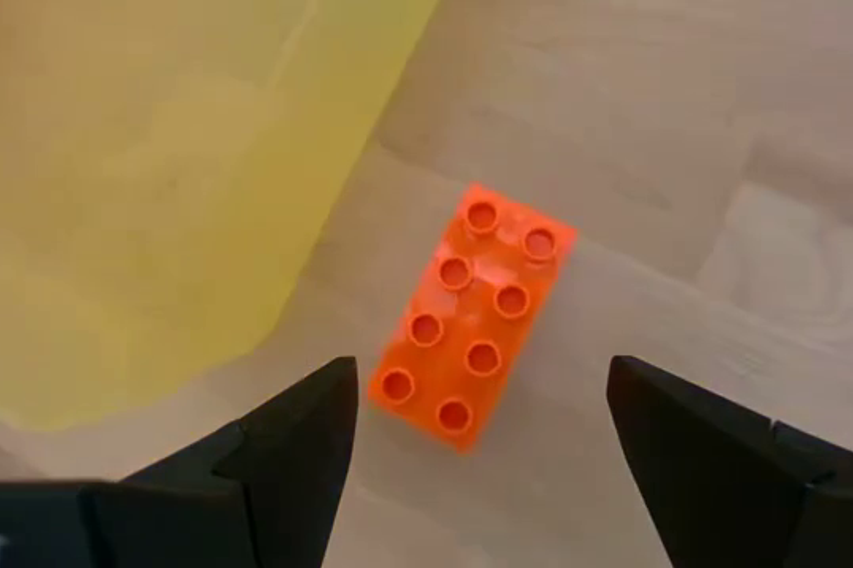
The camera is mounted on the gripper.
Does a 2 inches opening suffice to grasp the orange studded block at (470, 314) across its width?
yes
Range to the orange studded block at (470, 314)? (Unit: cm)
12.7 centimetres
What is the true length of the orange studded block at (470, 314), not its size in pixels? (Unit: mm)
60 millimetres
